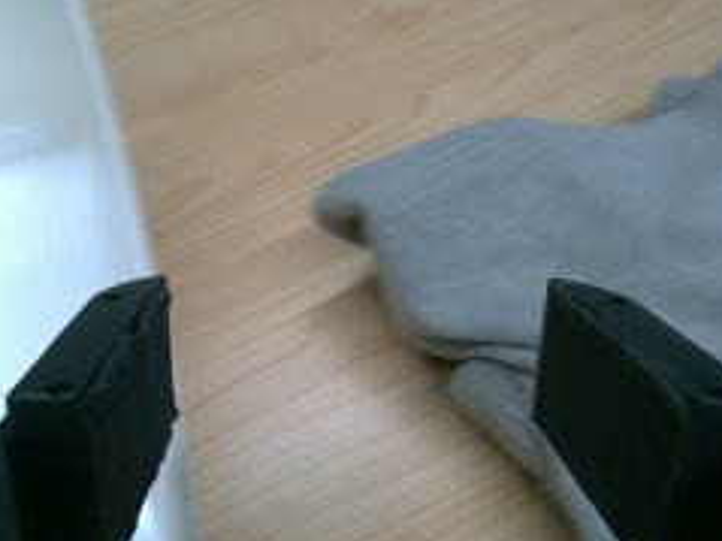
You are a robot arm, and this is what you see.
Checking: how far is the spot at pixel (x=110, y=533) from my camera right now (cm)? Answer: The spot at pixel (x=110, y=533) sits about 6.5 cm away.
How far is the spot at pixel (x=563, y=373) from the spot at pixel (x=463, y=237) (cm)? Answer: About 13.2 cm.
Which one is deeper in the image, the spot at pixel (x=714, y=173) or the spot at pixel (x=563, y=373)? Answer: Looks like the spot at pixel (x=714, y=173).
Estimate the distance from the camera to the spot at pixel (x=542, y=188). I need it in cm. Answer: Close to 23.0 cm.
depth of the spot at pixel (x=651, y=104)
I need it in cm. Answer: Around 30.8 cm.
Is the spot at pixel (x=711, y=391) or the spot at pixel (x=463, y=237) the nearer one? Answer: The spot at pixel (x=711, y=391) is nearer.
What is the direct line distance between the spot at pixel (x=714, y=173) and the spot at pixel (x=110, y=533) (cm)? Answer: 23.9 cm or so.
